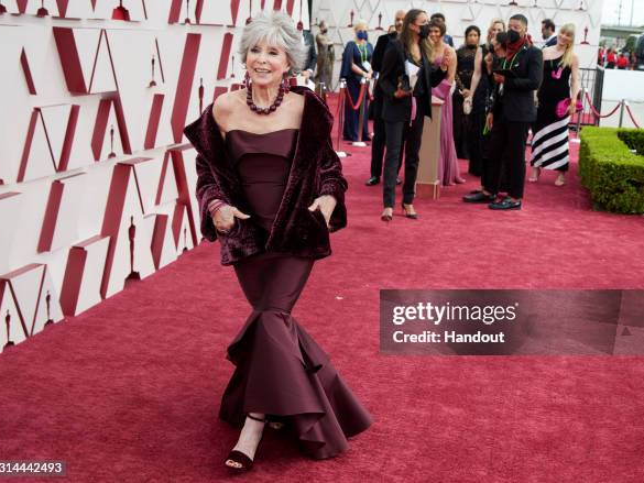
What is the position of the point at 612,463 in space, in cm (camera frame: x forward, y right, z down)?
(351, 113, 87)

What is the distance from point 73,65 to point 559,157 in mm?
6604

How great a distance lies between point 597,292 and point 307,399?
331 cm

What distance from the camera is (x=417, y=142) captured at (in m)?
7.83

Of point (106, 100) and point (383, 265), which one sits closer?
point (106, 100)

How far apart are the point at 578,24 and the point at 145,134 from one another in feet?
59.3

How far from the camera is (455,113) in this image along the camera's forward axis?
11286mm

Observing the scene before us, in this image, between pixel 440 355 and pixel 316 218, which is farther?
pixel 440 355

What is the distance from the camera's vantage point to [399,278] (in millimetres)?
6154

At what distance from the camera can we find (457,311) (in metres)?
5.43

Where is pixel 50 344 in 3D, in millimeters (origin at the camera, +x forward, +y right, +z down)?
(4722, -1429, 544)

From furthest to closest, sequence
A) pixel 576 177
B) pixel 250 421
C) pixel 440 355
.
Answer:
1. pixel 576 177
2. pixel 440 355
3. pixel 250 421

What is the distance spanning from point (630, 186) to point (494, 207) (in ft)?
4.18

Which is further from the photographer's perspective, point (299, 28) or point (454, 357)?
point (299, 28)

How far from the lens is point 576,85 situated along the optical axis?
9.44 m

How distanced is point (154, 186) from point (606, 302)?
3.14 meters

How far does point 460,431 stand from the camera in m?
3.77

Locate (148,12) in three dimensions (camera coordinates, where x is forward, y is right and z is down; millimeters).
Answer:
(5938, -1149, -1512)

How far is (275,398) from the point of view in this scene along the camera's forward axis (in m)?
3.31

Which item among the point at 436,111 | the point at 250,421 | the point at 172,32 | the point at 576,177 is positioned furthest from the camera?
the point at 576,177

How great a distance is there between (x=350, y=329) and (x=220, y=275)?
1.39m

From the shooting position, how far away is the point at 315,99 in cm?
348

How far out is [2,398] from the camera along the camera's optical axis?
3990mm
